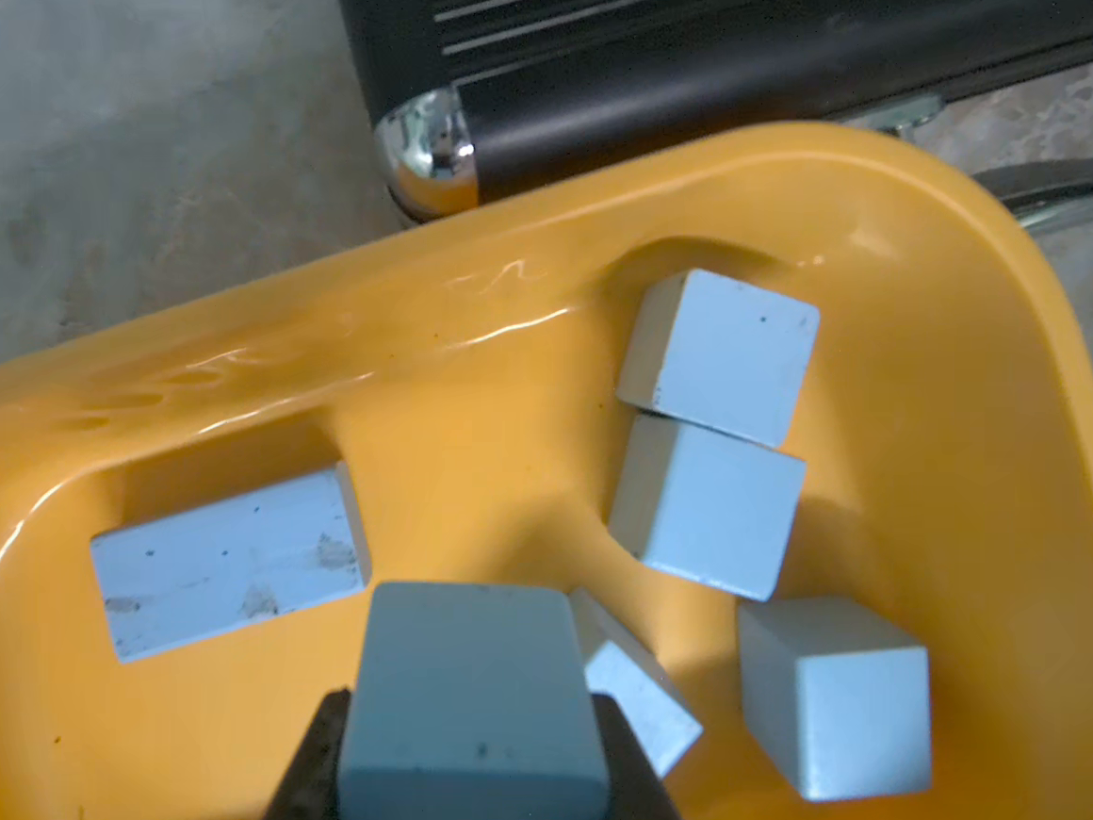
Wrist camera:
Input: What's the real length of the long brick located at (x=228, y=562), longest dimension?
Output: 6.0 centimeters.
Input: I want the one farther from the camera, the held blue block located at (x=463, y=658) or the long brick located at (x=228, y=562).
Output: The long brick.
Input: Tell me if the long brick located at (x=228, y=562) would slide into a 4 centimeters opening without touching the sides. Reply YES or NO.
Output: YES.
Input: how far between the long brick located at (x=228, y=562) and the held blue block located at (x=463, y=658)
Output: 8.8 centimeters.
